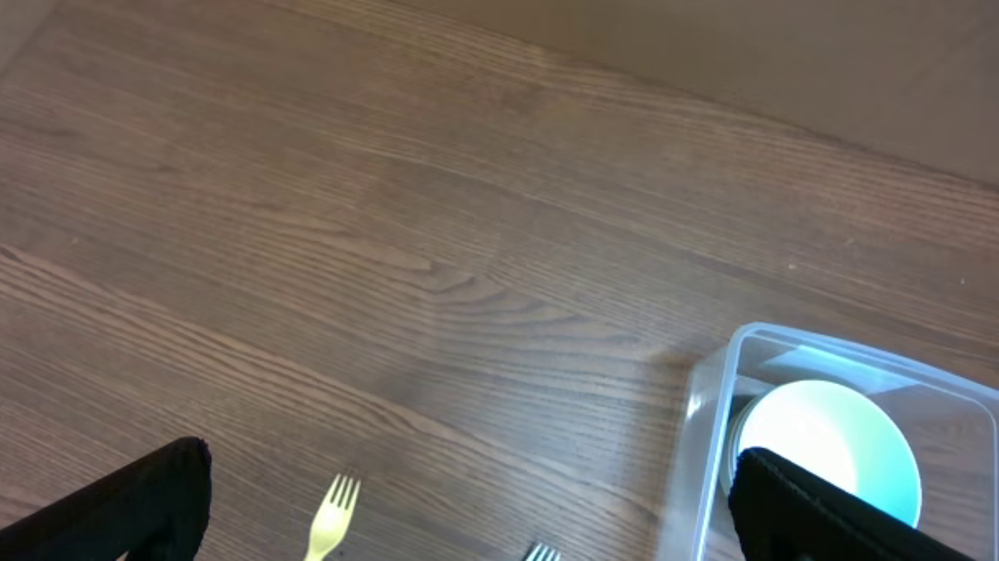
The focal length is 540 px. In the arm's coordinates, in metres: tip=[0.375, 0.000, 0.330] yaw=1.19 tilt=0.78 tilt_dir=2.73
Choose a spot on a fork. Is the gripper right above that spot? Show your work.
Fork: pixel (333, 515)
Where the gripper would land: (459, 459)
Offset right in the picture ~ -0.093 m
Offset up in the picture ~ -0.042 m
Picture right, in the arm's axes = (cos(yaw), sin(yaw)) = (cos(1.19), sin(1.19)) = (0.372, 0.928)
Picture up, in the arm's axes = (-sin(yaw), cos(yaw)) = (-0.928, 0.372)
Move = offset right * picture right + offset up * picture up = -0.093 * (0.372, 0.928) + (-0.042) * (-0.928, 0.372) = (0.004, -0.102) m
Target = tip + move = (0.375, 0.000) + (0.004, -0.102) = (0.379, -0.102) m
Length of the move = sqrt(0.004**2 + (-0.102)**2) = 0.102 m
Lined up (within 0.02 m)? 0.102 >= 0.02, so no
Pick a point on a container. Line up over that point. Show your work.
Container: pixel (939, 405)
Where the gripper would land: (459, 459)
Offset right in the picture ~ 0.328 m
Offset up in the picture ~ 0.037 m
Picture right, in the arm's axes = (cos(yaw), sin(yaw)) = (cos(1.19), sin(1.19)) = (0.372, 0.928)
Picture up, in the arm's axes = (-sin(yaw), cos(yaw)) = (-0.928, 0.372)
Move = offset right * picture right + offset up * picture up = 0.328 * (0.372, 0.928) + 0.037 * (-0.928, 0.372) = (0.088, 0.318) m
Target = tip + move = (0.375, 0.000) + (0.088, 0.318) = (0.463, 0.318) m
Length of the move = sqrt(0.088**2 + 0.318**2) = 0.330 m
Lined up before moving (within 0.02 m)? 0.330 >= 0.02, so no
